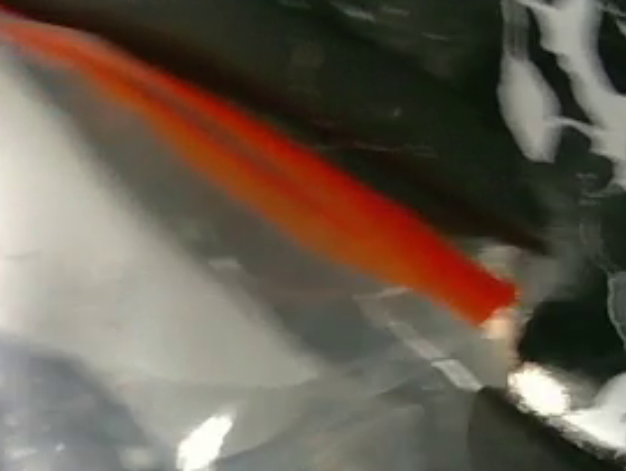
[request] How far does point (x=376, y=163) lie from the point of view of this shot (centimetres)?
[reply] 16.1 cm.
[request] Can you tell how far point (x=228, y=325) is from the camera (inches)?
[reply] 7.3 in.
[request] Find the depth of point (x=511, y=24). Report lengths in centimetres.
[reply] 14.3 cm.
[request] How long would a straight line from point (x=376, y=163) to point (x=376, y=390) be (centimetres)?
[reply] 4.5 cm.
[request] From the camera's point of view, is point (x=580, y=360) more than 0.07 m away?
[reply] Yes.
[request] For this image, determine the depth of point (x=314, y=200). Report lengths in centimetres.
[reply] 16.8 cm.
